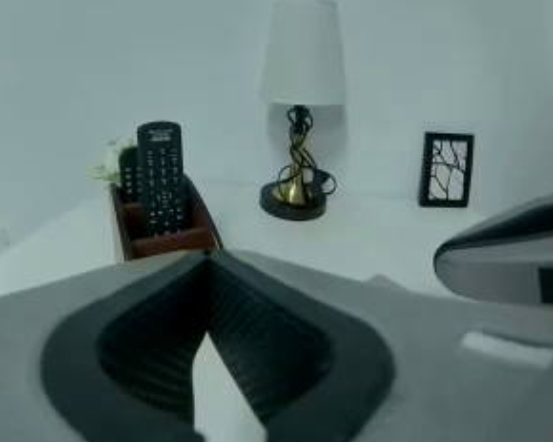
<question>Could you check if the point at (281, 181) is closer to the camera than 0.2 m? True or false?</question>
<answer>false</answer>
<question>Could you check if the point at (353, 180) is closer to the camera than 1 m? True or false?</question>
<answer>true</answer>
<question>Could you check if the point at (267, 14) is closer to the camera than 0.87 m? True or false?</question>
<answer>true</answer>
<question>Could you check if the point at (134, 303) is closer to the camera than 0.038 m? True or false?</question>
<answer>false</answer>
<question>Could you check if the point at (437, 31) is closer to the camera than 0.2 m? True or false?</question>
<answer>false</answer>
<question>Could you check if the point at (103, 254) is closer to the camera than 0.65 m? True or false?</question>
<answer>true</answer>
